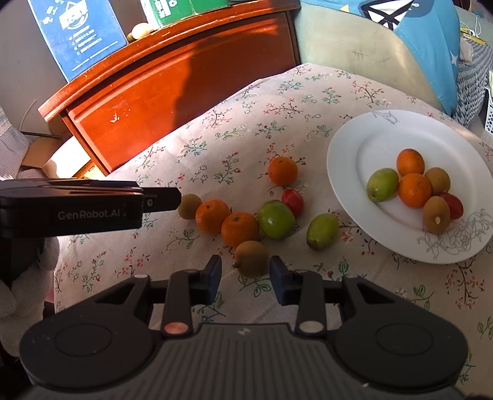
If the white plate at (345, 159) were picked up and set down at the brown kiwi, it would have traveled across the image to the left.
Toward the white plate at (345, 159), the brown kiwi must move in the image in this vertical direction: up.
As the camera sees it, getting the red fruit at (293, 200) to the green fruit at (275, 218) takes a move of 1.8 cm left, 1.5 cm down and 1.7 cm back.
